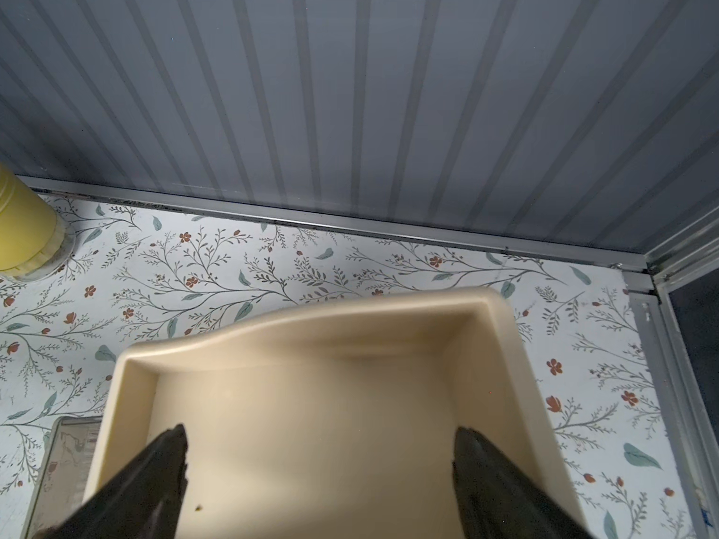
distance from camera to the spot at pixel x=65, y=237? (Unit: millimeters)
403 mm
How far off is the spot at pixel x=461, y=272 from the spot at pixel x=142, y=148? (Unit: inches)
19.0 in
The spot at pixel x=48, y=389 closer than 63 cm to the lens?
Yep
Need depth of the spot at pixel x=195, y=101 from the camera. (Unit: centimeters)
36.0 cm
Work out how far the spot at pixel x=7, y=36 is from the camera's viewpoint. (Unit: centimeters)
31.2 cm
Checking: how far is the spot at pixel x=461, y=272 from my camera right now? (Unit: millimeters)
445 mm
